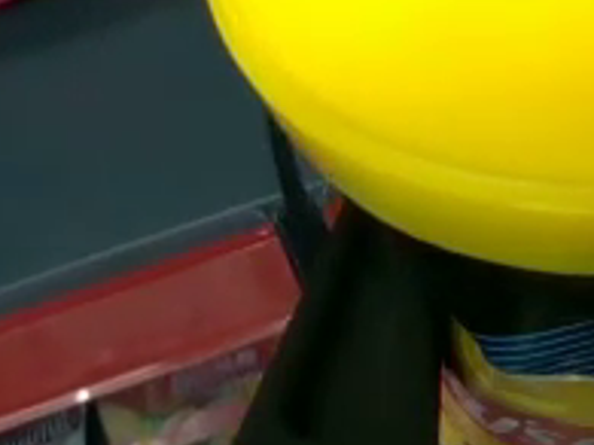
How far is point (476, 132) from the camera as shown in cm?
6.3

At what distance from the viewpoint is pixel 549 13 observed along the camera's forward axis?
0.064 metres

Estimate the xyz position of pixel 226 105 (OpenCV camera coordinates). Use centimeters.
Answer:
(-2.4, -4.5, 39.5)

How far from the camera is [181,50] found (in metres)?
0.428

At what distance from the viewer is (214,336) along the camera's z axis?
354 millimetres

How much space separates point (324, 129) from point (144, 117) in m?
0.344

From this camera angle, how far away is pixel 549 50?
2.49 inches

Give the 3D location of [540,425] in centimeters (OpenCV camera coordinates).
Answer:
(2.6, 2.2, 10.3)

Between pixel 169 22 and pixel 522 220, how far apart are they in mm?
396

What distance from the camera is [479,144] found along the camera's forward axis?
6.3 centimetres

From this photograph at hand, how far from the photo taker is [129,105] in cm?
41.2

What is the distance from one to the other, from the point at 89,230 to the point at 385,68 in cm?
31.4

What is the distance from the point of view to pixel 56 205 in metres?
0.384

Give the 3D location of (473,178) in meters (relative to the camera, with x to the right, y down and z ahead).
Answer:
(0.012, -0.003, 0.063)

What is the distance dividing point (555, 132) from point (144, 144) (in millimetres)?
340

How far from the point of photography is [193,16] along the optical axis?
0.442 m
